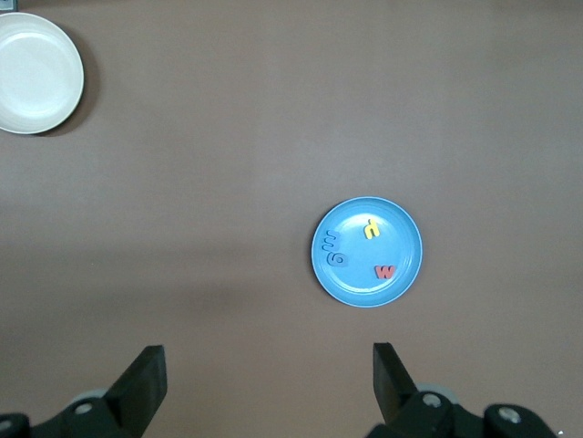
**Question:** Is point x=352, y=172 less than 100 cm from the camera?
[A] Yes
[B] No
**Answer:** [A] Yes

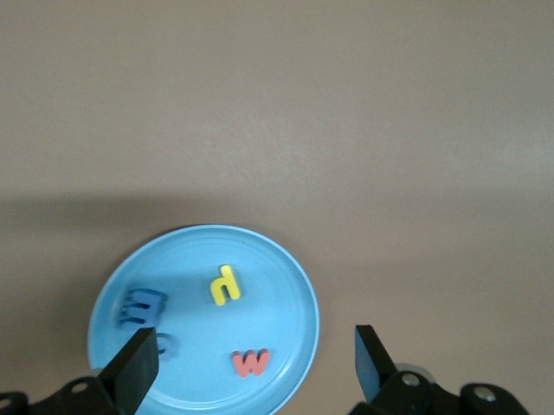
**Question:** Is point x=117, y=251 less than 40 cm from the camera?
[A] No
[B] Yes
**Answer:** [B] Yes

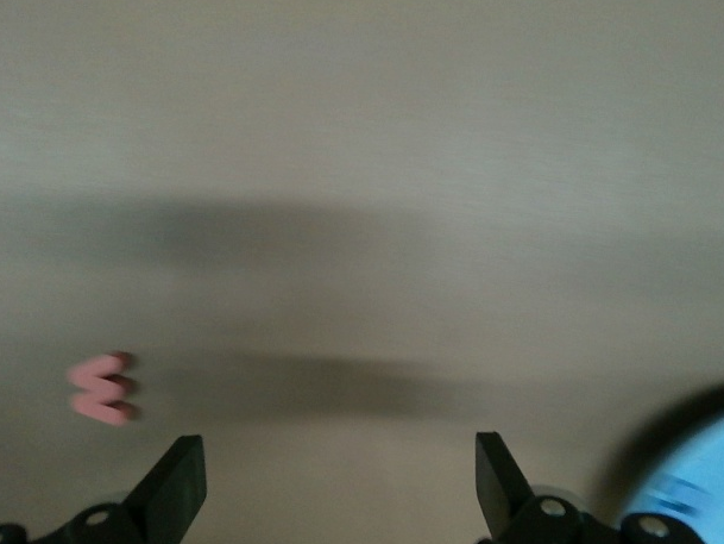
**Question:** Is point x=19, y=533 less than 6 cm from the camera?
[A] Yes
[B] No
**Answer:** [B] No

